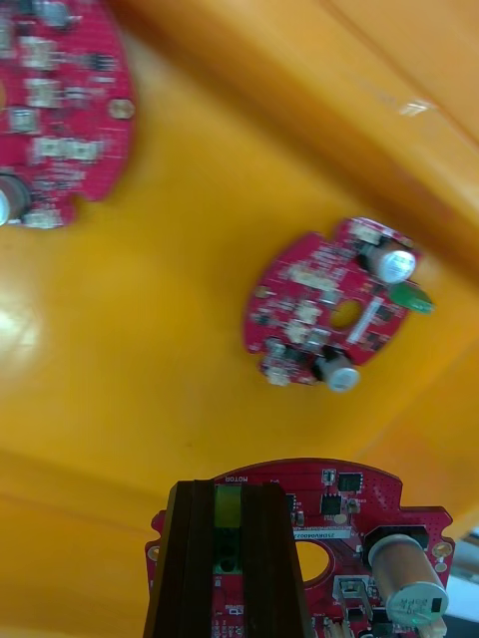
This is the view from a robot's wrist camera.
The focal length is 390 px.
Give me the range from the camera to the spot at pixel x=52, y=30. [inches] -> ~4.8 in
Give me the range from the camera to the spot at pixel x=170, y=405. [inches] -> ~8.7 in
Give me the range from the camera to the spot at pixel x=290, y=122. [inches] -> ~6.0 in
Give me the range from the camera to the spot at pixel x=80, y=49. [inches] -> ~4.9 in
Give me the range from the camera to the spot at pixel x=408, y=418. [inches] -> ~9.5 in
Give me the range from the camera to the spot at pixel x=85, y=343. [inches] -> ~7.6 in
